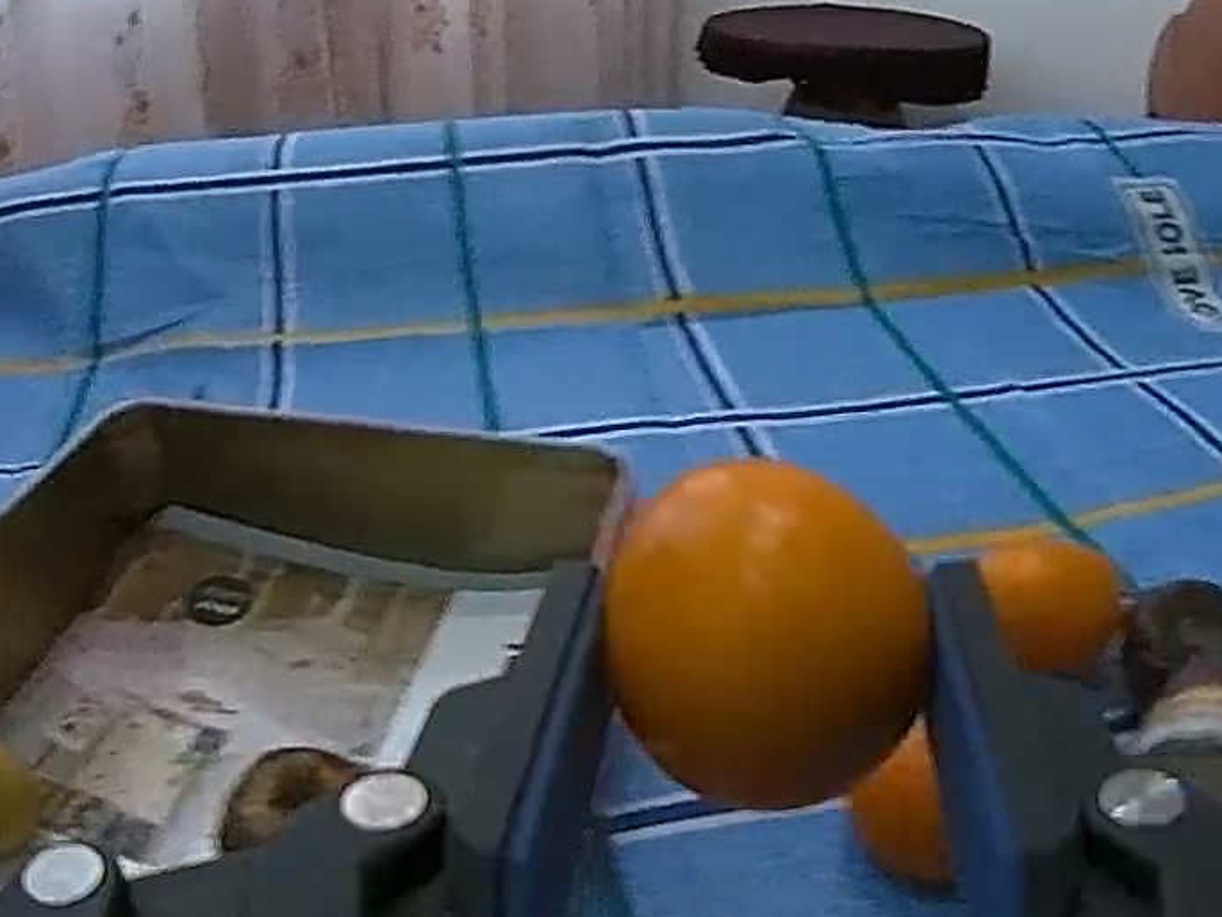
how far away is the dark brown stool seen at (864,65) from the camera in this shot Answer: 82.2 inches
